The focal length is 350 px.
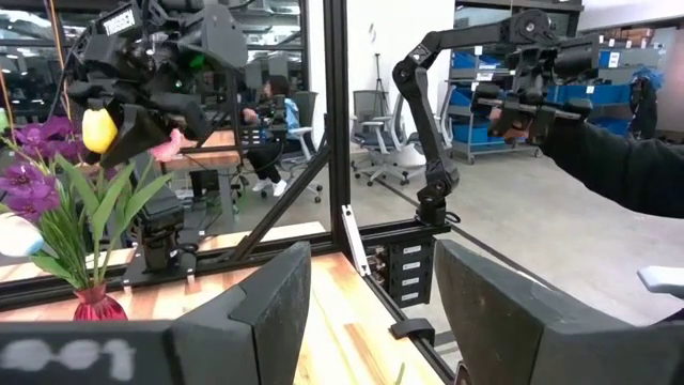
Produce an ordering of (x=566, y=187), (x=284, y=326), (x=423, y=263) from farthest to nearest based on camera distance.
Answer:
1. (x=566, y=187)
2. (x=423, y=263)
3. (x=284, y=326)

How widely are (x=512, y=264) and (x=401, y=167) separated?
1.935m

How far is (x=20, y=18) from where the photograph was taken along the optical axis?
333.9 centimetres

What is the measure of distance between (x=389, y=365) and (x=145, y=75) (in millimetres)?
465

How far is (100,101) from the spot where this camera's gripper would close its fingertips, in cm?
41.1

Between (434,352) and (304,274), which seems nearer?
(304,274)

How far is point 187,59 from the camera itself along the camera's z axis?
17.21 inches

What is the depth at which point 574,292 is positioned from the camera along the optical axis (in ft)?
6.820

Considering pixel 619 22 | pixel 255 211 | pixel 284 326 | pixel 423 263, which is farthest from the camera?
pixel 619 22

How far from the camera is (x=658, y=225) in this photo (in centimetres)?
299.1

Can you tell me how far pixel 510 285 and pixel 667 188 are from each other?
63.2 centimetres

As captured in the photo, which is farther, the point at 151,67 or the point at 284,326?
the point at 151,67

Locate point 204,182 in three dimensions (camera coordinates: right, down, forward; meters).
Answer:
(-1.272, -0.121, 3.149)

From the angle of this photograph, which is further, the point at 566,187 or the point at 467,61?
the point at 467,61

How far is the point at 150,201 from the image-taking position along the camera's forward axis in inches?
23.86

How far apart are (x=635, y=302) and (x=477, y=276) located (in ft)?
8.493

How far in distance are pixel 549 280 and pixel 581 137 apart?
6.604 ft

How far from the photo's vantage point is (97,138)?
0.372m

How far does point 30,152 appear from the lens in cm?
34.2

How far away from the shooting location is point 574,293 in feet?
6.781

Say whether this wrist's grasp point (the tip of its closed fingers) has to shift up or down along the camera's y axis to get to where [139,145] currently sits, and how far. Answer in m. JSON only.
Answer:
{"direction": "up", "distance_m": 0.078}

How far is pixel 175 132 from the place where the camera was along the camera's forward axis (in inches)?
17.14

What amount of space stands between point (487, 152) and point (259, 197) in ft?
11.888

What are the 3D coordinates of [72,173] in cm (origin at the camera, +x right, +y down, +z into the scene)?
(-28.7, -2.3, 36.2)

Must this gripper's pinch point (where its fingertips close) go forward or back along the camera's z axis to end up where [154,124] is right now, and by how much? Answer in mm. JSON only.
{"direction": "forward", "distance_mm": 304}

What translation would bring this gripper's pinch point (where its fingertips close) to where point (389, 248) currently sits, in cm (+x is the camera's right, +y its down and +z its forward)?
(9.4, 10.2, 68.5)

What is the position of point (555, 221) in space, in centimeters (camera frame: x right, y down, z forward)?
(189.1, 23.5, 307.8)
